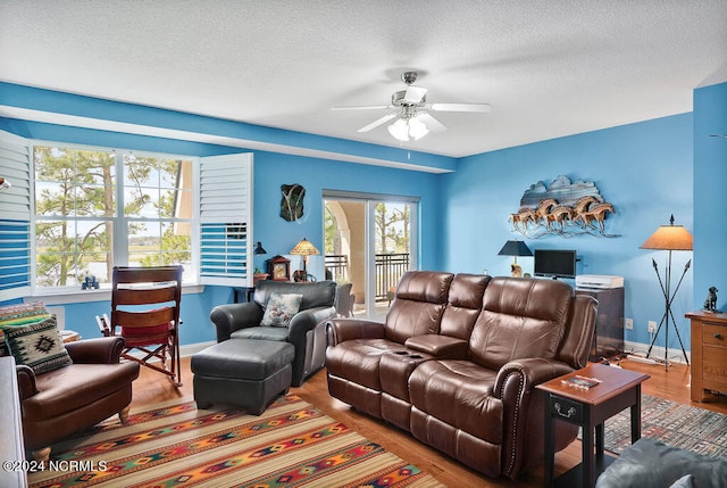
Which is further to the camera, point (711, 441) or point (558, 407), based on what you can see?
point (711, 441)

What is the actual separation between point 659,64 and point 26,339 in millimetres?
4724

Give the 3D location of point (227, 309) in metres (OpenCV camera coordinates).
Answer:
(-1.28, 0.62, 4.02)

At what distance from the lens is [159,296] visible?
3725 mm

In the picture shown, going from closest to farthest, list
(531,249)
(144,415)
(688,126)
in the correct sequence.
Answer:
(144,415) → (688,126) → (531,249)

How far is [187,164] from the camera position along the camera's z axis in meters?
4.93

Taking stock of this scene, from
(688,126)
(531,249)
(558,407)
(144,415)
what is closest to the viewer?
(558,407)

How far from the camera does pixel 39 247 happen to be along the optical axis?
159 inches

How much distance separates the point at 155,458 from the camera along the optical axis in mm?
2549

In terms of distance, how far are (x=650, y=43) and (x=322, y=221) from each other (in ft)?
13.1

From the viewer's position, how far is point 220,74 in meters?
3.25

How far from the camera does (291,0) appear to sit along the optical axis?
222cm

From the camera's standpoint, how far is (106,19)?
2.41 m

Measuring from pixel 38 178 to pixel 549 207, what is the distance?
5.62 meters

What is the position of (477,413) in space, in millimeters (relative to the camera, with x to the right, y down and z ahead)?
(608, 901, 2266)

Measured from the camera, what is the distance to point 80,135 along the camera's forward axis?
4.10 m

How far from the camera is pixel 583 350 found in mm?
2549

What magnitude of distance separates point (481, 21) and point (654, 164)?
10.7 feet

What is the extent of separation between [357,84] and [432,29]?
1.03m

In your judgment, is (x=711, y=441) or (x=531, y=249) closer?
(x=711, y=441)

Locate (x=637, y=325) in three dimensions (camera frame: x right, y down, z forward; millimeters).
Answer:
(3036, 905, 4711)

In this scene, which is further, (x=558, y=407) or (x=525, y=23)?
(x=525, y=23)

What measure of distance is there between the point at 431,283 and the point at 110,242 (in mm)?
3294
